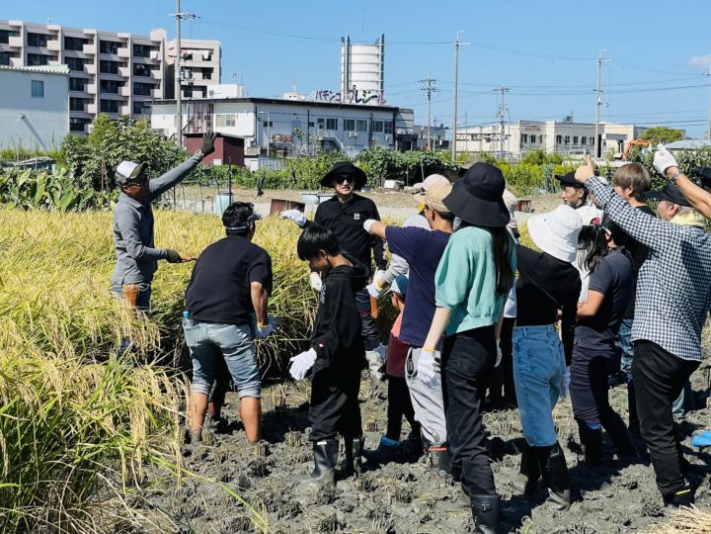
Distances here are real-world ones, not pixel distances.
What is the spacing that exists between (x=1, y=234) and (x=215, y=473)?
398 cm

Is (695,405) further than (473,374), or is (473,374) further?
(695,405)

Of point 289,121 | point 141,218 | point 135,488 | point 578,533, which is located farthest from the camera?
point 289,121

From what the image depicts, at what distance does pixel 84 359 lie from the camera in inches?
189

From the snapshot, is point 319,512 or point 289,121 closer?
point 319,512

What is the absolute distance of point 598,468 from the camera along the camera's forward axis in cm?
514

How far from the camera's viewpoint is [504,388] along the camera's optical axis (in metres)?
6.65

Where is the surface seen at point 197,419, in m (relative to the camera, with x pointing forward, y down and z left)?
(5.47, 0.99, 1.02)

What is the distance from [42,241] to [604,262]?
494 centimetres

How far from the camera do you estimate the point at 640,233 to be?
4.25 m

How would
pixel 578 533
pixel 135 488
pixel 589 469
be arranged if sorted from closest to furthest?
1. pixel 135 488
2. pixel 578 533
3. pixel 589 469

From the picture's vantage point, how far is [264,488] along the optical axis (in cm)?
473

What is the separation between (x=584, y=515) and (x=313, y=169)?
3410 centimetres

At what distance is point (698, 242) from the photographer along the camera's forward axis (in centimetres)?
424

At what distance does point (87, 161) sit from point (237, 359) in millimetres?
19147

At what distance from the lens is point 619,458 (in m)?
5.31

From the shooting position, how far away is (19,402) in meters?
3.08

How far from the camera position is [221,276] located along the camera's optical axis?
5.27 meters

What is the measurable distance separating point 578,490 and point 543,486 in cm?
23

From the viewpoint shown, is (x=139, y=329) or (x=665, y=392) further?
(x=139, y=329)

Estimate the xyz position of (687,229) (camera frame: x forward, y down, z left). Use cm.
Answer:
(423, -19, -166)

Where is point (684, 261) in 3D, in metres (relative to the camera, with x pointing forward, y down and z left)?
(4.23, -0.03, -1.65)

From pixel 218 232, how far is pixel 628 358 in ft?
14.0
